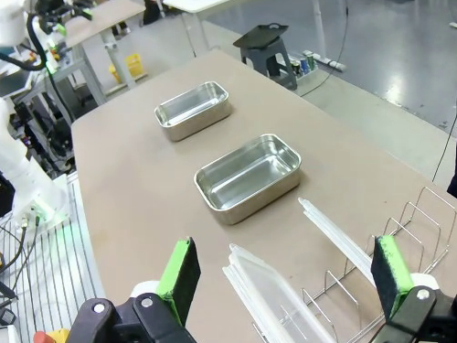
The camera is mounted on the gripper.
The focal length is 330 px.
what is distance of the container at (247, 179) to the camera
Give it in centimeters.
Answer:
65.6 centimeters.
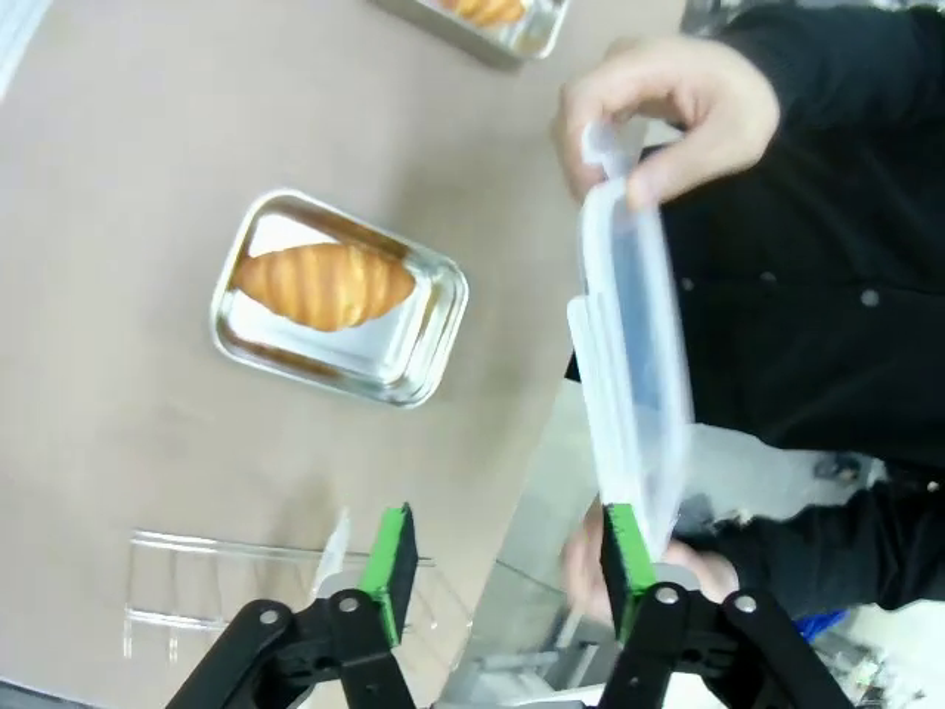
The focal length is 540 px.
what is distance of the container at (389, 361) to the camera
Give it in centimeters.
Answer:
47.0 centimeters.
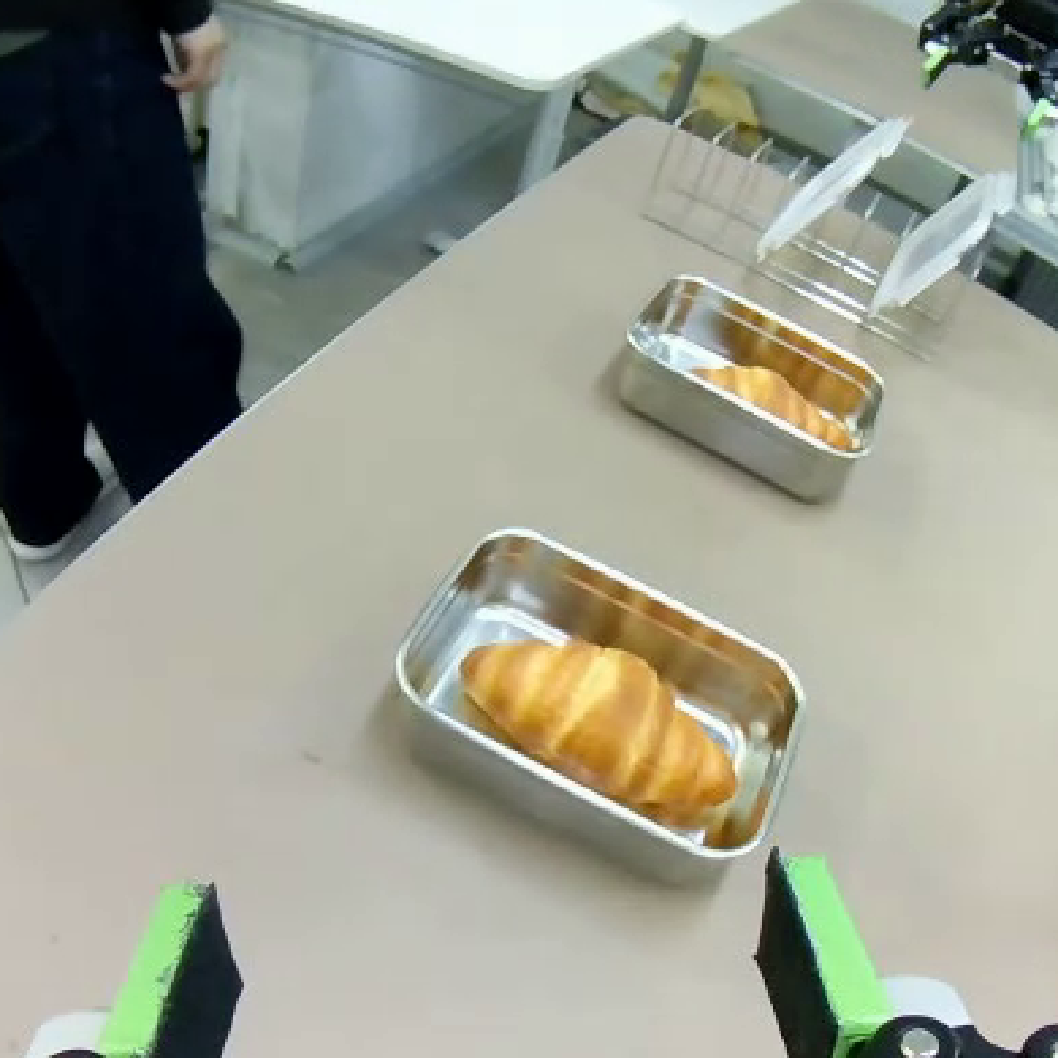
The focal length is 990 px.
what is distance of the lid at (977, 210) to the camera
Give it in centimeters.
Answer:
71.8 centimeters.
